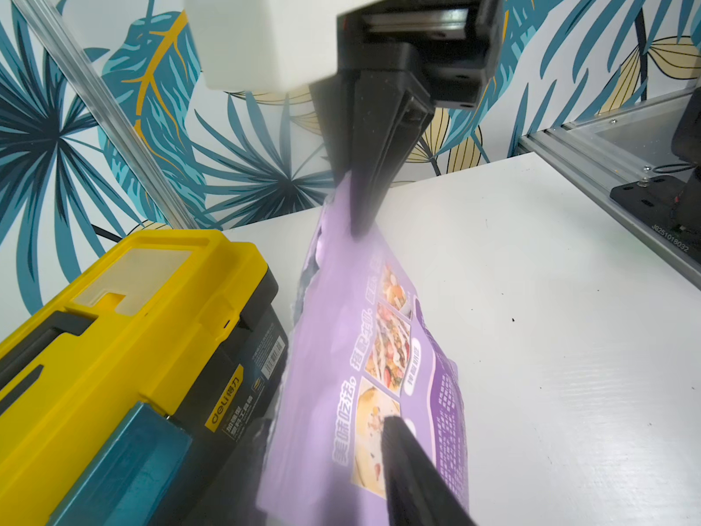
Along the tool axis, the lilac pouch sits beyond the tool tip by 3 cm.
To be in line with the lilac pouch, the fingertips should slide 2 cm right.
